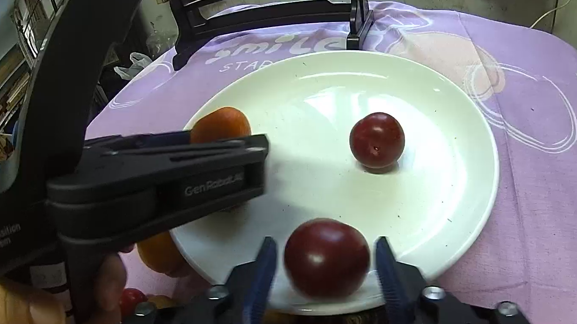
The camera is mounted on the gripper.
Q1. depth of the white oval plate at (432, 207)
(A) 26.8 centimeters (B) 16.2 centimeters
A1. (B)

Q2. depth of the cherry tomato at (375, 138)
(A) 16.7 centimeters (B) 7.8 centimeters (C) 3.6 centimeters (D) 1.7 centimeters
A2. (A)

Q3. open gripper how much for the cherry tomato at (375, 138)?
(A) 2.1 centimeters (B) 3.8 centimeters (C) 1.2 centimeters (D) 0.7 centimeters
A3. (B)

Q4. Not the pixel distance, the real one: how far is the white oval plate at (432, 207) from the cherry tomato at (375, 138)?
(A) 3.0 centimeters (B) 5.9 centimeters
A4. (B)

